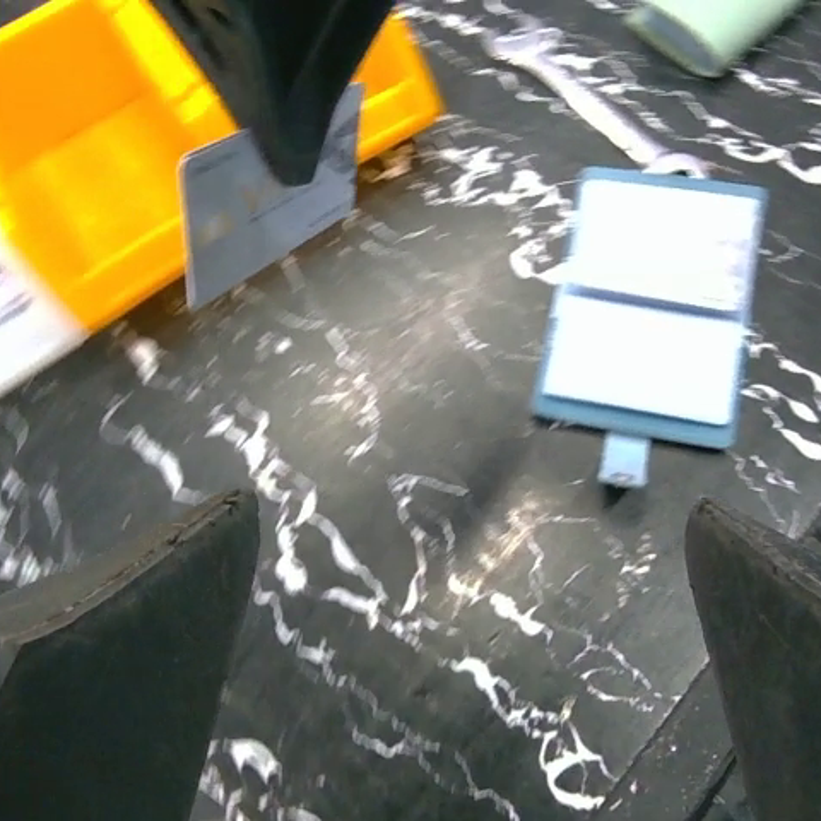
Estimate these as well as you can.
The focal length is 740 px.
forward reach from fingertips to the pale grey credit card located at x=250, y=218	12.2 centimetres
Euclidean distance to the chrome open-ended wrench from fingertips	42.4 centimetres
the pale grey credit card located at x=250, y=218 lateral side vs the fingertips	left
